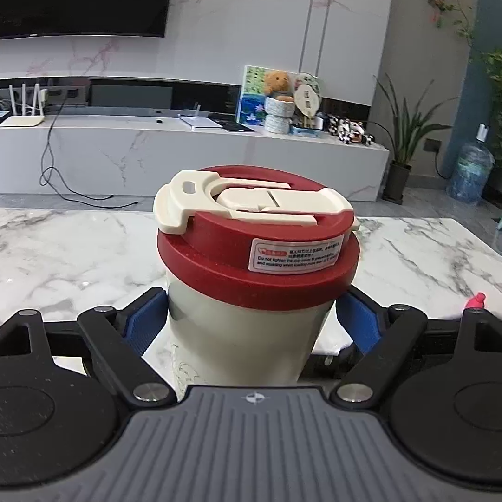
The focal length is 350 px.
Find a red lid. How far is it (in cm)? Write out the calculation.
Position in the image: (243, 264)
Opposite edges: (258, 223), (259, 309)
Size in the image = √((259 − 258)² + (309 − 223)²) = 86 px
Real size ≈ 2.6 cm
Depth = focal length × real size / size in the image = 350 × 2.6 / 86 = 10.6 cm
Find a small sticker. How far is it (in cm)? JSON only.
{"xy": [269, 255], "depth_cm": 10.1}
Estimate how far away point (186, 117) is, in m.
1.668
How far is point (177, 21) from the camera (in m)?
1.446
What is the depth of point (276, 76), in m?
1.629
